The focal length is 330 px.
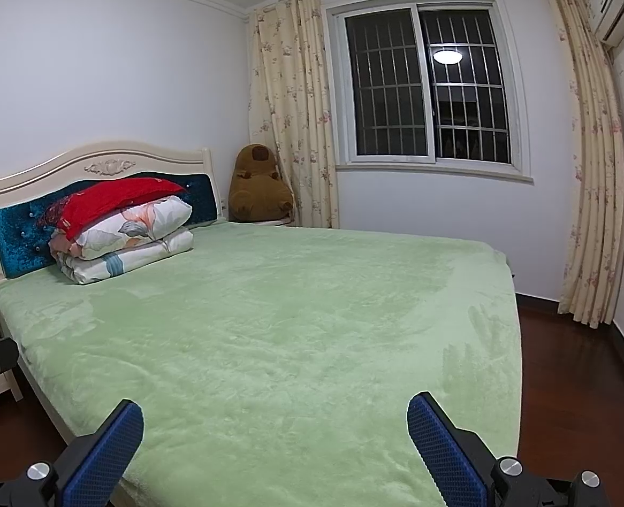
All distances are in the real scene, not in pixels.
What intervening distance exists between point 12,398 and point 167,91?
2262 mm

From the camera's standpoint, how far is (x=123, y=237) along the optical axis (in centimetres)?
128.6

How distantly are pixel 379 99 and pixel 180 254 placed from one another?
82.56 inches

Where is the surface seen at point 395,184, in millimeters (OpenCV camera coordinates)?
(646, -546, 2454)

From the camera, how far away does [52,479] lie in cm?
4.9

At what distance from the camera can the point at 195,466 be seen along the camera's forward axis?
0.966 feet

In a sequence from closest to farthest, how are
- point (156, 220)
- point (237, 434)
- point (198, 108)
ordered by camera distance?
point (237, 434)
point (156, 220)
point (198, 108)

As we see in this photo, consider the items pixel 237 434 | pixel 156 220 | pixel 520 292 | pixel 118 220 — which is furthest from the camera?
pixel 520 292

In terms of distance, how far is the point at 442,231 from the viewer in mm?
2321

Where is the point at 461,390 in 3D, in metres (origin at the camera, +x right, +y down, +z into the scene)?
(0.234, 0.196, 0.432)

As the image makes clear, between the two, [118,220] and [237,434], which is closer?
[237,434]

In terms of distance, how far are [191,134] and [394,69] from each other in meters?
1.750

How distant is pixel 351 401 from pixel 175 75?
102.40 inches

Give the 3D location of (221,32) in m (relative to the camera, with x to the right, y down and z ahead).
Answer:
(-0.735, -2.075, 2.447)

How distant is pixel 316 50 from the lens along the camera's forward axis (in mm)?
2354

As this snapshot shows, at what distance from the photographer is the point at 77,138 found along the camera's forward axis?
1.569m

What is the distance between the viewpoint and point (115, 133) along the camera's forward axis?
5.888 feet

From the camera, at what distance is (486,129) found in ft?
7.218

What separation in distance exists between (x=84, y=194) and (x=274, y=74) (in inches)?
80.79

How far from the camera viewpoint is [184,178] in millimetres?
2218

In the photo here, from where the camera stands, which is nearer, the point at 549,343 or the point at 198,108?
the point at 549,343

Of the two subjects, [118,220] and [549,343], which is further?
[549,343]

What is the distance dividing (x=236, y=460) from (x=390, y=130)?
273.5cm
